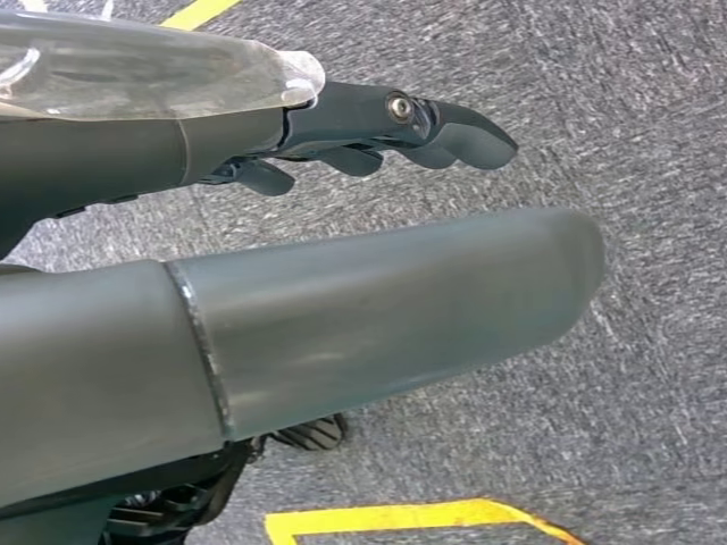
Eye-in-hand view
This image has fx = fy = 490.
The straight-line distance between point <475, 94> and the carpet at pixel <696, 342> is 52 centimetres.
Looking through the camera, point <475, 94> is about 78 centimetres away.
In terms of distance to the camera, between point <510, 401> and point <659, 172> the larger belongs to point <510, 401>.
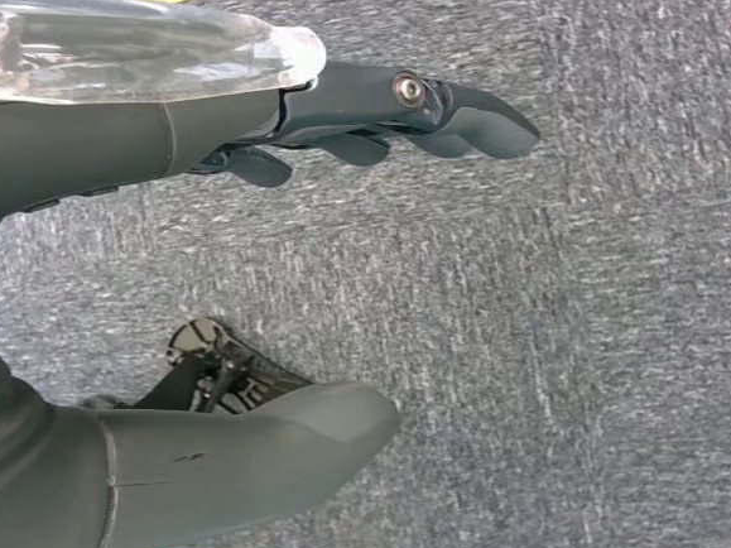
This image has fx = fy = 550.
The straight-line distance between the grey carpet at pixel <652, 323> and point <683, 30> is 41 centimetres.
Looking through the camera, the grey carpet at pixel <652, 323> is about 80 centimetres away.
